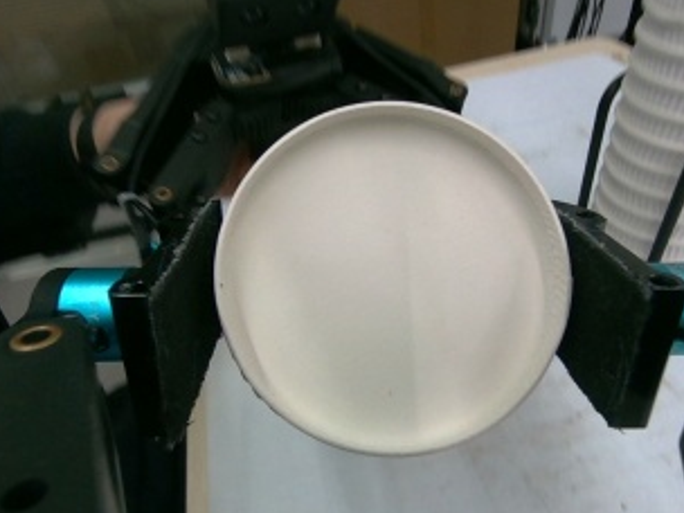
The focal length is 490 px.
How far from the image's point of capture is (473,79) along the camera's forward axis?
610 mm

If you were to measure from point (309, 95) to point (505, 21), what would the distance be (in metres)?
1.974

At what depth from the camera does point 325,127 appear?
85 mm

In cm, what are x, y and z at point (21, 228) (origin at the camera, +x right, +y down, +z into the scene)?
(-21.3, -1.9, 32.2)

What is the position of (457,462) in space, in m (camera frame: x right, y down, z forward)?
(0.061, 0.108, 0.255)

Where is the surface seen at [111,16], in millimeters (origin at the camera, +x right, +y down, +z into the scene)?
(-1005, -1045, 2115)

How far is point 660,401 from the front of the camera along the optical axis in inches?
10.41

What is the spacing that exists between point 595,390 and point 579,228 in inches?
1.14

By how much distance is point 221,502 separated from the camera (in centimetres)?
25.4

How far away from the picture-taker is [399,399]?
0.277 ft

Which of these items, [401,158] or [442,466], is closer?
[401,158]

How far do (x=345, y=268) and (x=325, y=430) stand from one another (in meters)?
0.028

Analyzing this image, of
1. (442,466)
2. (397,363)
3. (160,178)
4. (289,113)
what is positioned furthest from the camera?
(442,466)

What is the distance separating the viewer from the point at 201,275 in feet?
0.301

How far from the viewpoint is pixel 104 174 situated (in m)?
0.160

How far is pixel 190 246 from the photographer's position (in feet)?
0.284

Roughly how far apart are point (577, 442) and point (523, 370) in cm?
20.7

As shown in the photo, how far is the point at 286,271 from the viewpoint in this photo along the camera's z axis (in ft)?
0.281

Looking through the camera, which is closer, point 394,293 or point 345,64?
point 394,293

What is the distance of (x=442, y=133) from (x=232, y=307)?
0.155 feet

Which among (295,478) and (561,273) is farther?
(295,478)

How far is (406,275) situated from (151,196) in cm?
10.5

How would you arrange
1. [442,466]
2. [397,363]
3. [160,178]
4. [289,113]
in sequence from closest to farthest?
[397,363] → [160,178] → [289,113] → [442,466]
